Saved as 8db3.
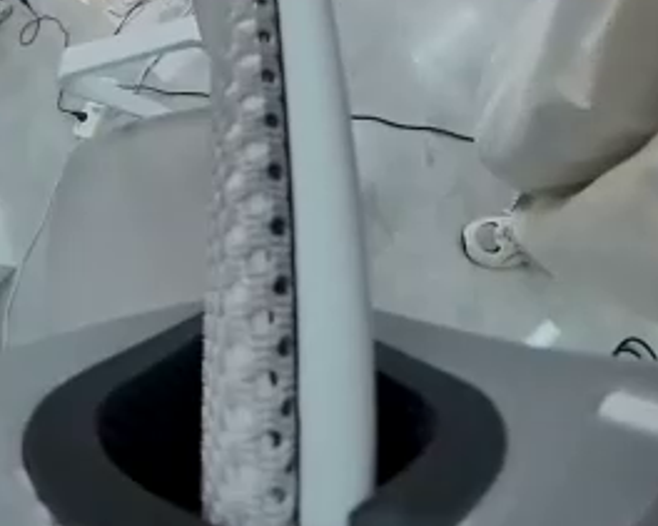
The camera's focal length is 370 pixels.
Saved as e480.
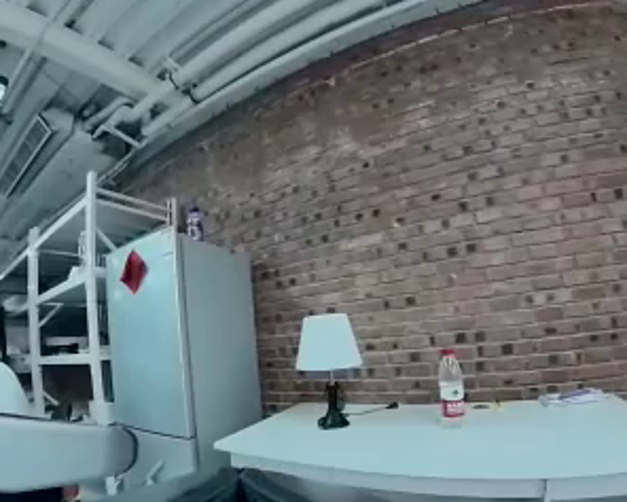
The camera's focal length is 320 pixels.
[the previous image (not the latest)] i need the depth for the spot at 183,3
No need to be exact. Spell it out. one thousand eleven millimetres
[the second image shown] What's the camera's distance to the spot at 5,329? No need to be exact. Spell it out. one thousand eight hundred fifty-nine millimetres
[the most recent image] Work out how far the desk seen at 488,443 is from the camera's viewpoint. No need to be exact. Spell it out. six hundred eighty-five millimetres
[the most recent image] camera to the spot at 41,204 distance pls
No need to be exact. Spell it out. two thousand five hundred twenty-eight millimetres
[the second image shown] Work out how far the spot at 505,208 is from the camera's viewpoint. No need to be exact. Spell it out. one thousand two hundred seventy-one millimetres
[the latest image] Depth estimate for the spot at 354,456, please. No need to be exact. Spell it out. six hundred ninety-six millimetres
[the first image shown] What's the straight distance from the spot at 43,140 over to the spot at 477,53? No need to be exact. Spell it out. one thousand four hundred forty-one millimetres
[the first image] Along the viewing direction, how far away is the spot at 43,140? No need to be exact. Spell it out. one thousand fifty-five millimetres
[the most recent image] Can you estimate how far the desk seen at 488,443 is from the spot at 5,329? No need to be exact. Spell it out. three thousand two hundred sixty-four millimetres
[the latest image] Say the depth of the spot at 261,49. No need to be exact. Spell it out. one thousand five hundred ninety-nine millimetres
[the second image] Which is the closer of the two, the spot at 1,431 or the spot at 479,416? the spot at 1,431
